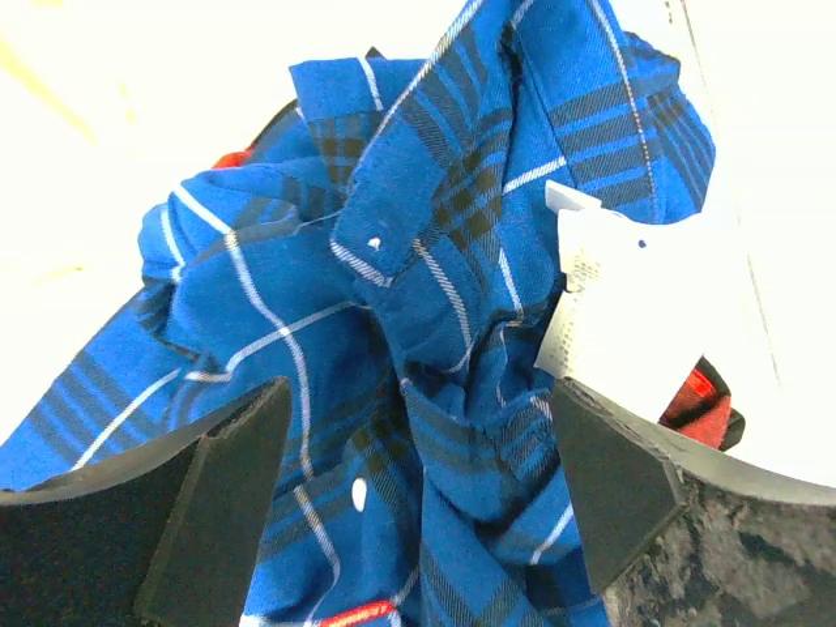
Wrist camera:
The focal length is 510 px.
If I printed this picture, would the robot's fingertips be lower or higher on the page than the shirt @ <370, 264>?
lower
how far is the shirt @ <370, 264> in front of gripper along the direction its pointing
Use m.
0.022m
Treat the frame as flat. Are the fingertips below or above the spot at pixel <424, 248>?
below
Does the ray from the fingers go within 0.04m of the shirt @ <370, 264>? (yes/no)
yes
